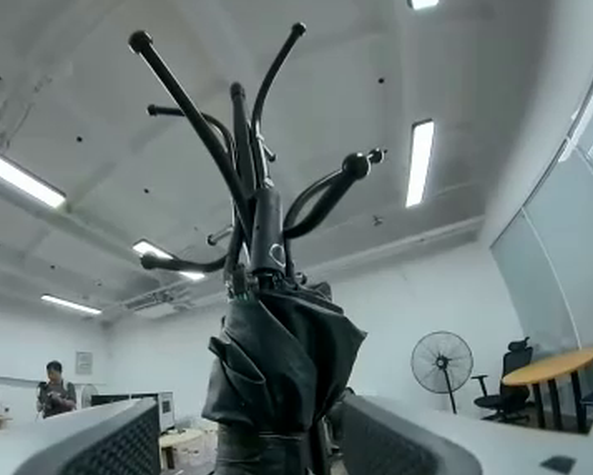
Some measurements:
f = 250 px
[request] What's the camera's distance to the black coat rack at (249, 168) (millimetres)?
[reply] 309 millimetres
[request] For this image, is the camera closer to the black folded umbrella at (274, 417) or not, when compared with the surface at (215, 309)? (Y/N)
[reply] Y
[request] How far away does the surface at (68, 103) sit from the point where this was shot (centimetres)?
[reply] 182.1 centimetres
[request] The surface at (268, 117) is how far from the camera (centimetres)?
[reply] 284.8 centimetres
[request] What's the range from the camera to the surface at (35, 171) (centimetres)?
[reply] 214.9 centimetres
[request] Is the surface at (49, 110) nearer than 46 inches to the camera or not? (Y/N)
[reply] N
